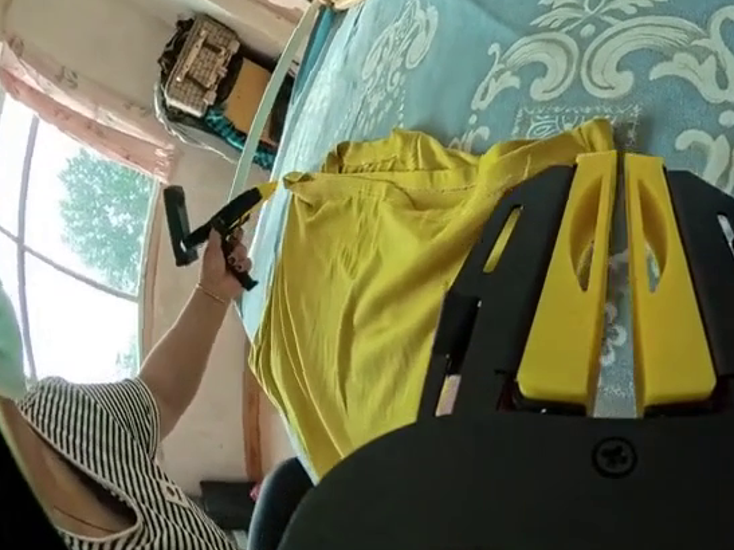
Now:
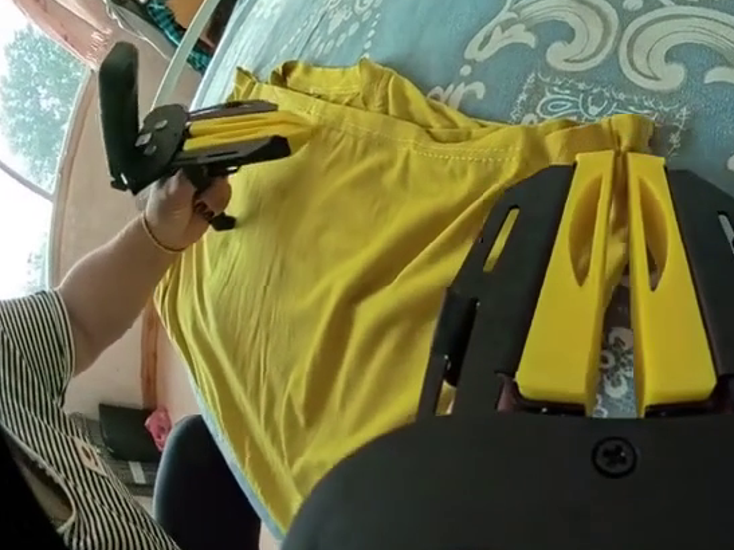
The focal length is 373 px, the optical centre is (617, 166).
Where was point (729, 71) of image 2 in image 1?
[668, 64]
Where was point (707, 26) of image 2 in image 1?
[647, 31]
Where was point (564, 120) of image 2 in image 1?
[546, 139]
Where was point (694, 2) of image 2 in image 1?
[634, 14]
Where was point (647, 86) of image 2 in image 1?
[605, 96]
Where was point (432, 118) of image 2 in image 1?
[450, 162]
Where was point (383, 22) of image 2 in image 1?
[408, 95]
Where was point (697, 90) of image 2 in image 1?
[644, 88]
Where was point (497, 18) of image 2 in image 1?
[491, 71]
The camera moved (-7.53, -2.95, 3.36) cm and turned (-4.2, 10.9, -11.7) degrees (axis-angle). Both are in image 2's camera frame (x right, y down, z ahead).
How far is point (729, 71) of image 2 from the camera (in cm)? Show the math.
Match in image 1: (668, 64)
Lens distortion: small
Without the rotation = (668, 64) rotated by (4.2, -10.9, 11.7) degrees = (620, 41)
Shift in x = 620 - 729 = -109 px
Pixels from centre = 620 - 617 = 3 px
Depth = (focal length · move right - pixels from centre · move ahead) / shift = (373 · (-7.53) - 3 · 3.36) / (-109) = (-2808.69 - 10.08) / (-109) = -2818.77 / (-109) = 25.9 cm
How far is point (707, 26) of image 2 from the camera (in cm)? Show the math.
Match in image 1: (647, 31)
Lens distortion: too large to triangulate
Estimated depth ≈ 26.7 cm
